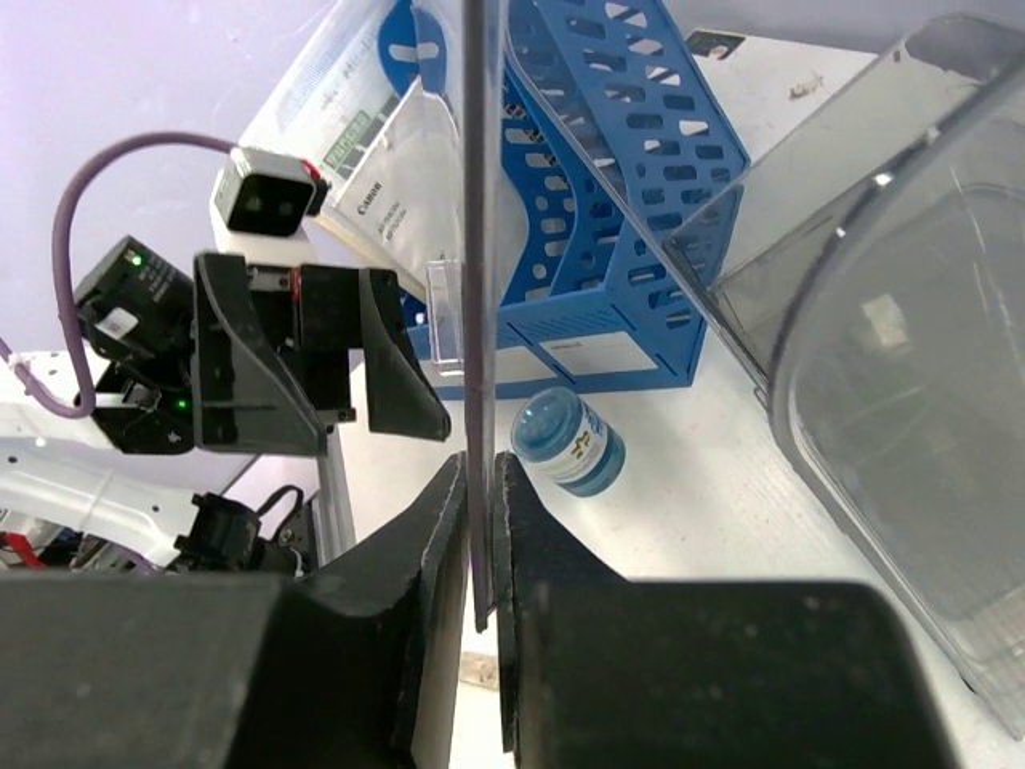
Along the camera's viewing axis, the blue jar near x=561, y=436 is 18.3 inches out.
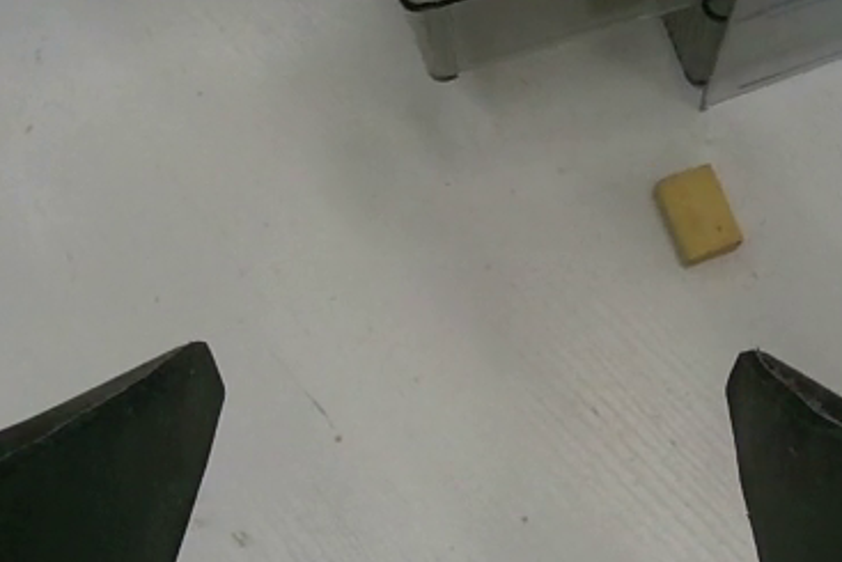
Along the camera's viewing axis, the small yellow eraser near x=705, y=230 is 12.8 inches out.
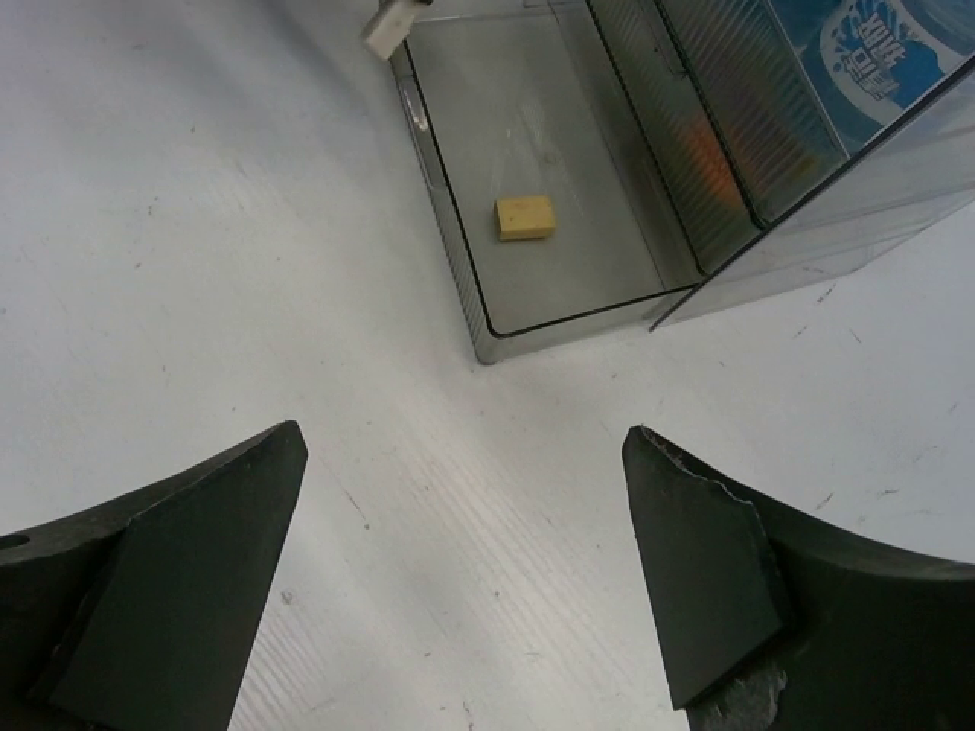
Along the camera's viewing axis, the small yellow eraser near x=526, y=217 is 13.5 inches out.
